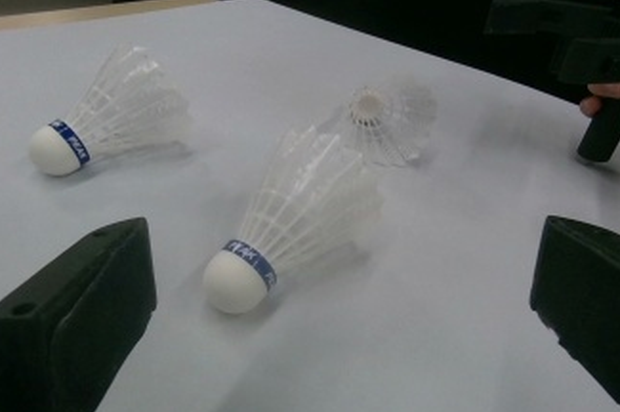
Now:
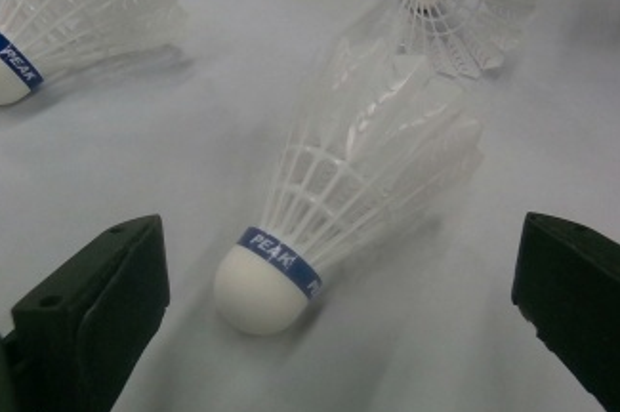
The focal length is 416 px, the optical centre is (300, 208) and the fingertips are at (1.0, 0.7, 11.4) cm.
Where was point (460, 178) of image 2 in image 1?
[370, 212]
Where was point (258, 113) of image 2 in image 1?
[238, 184]
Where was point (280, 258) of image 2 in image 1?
[249, 255]
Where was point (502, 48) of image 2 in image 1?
[418, 145]
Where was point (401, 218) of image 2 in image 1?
[332, 237]
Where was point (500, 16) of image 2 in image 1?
[415, 124]
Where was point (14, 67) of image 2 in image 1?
[74, 149]
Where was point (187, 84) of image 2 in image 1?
[189, 166]
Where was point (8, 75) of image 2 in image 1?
[69, 154]
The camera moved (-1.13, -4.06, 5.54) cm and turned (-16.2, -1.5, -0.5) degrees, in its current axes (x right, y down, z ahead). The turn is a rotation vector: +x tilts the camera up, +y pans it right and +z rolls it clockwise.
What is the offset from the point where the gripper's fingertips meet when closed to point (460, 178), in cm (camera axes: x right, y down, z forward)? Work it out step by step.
Match in image 1: (370, 212)
Lens distortion: small
With the camera's turn undone = (370, 212) rotated by (16.2, 1.5, 0.5) degrees = (385, 92)
Shift in y = 92 - 178 = -86 px
Pixels from centre = 92 - 208 = -116 px
Depth = (focal length · move down - pixels from centre · move ahead) / shift = (416 · (-4.06) - (-116) · 5.54) / (-86) = (-1688.96 - (-642.64)) / (-86) = -1046.32 / (-86) = 12.2 cm
Right of the camera = (x - centre x) · depth / focal length = (460 - 300) · 12.2 / 416 = 4.7 cm
Down from the camera = (y - centre y) · depth / focal length = (178 - 208) · 12.2 / 416 = -0.9 cm
From the fingertips = (right, down, depth) - fingertips = (4.7, -0.9, 12.2) - (1.0, 0.7, 11.4) = (3.7, -1.6, 0.8) cm
Would closing now pinch that exact spot? maybe
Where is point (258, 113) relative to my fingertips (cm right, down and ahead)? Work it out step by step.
Match in image 1: (238, 184)
Lens distortion: small
With the camera's turn undone = (238, 184) rotated by (16.2, 1.5, 0.5) degrees = (247, 60)
Shift in y = 60 - 113 = -53 px
Pixels from centre = 60 - 208 = -148 px
Depth = (focal length · move down - pixels from centre · move ahead) / shift = (416 · (-4.06) - (-148) · 5.54) / (-53) = (-1688.96 - (-819.92)) / (-53) = -869.04 / (-53) = 16.4 cm
Right of the camera = (x - centre x) · depth / focal length = (258 - 300) · 16.4 / 416 = -1.7 cm
Down from the camera = (y - centre y) · depth / focal length = (113 - 208) · 16.4 / 416 = -3.7 cm
From the fingertips = (right, down, depth) - fingertips = (-1.7, -3.7, 16.4) - (1.0, 0.7, 11.4) = (-2.7, -4.4, 5.0) cm
Would closing now pinch that exact spot? no
